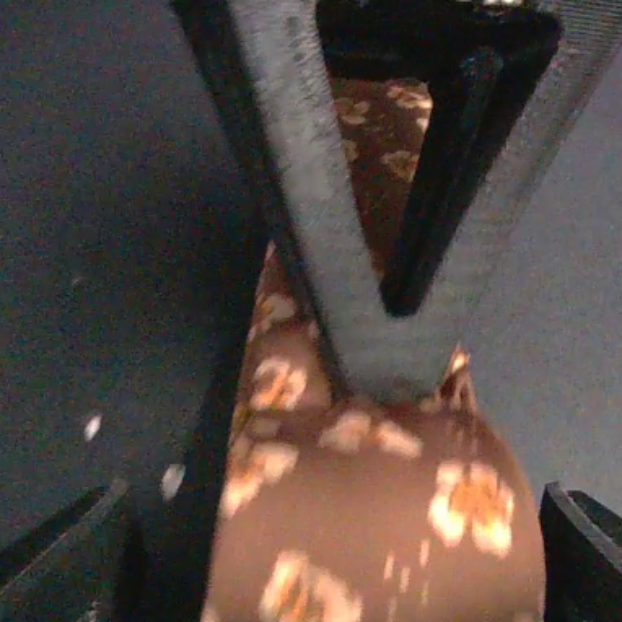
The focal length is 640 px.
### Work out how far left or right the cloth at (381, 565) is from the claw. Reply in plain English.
I'd say 0.2 inches to the right.

